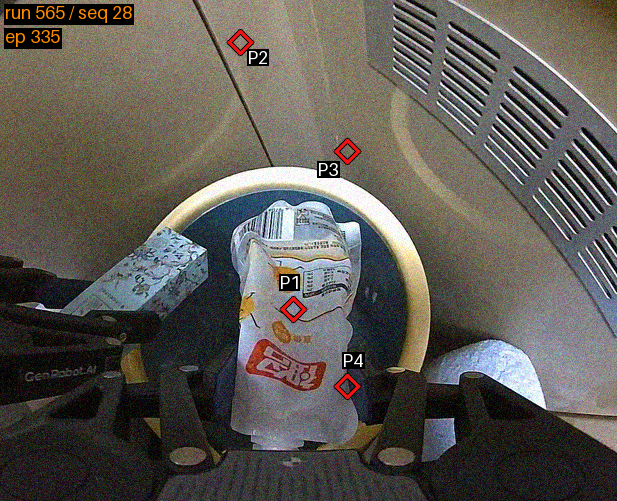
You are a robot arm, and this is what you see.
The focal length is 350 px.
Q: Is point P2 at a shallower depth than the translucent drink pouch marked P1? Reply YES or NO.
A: NO
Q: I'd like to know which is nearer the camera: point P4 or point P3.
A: point P4
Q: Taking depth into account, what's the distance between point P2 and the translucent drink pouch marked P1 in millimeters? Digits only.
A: 243
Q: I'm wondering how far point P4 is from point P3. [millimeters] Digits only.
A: 284
